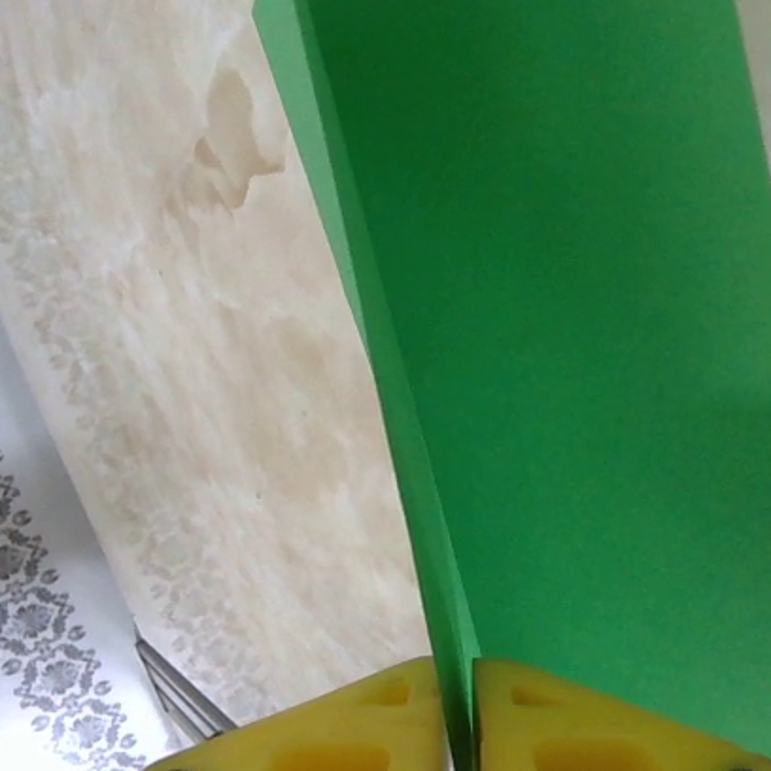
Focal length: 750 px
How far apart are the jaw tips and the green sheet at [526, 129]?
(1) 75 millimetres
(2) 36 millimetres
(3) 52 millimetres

(1)

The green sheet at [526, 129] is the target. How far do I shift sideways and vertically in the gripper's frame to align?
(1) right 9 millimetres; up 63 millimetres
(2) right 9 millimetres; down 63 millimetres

(1)

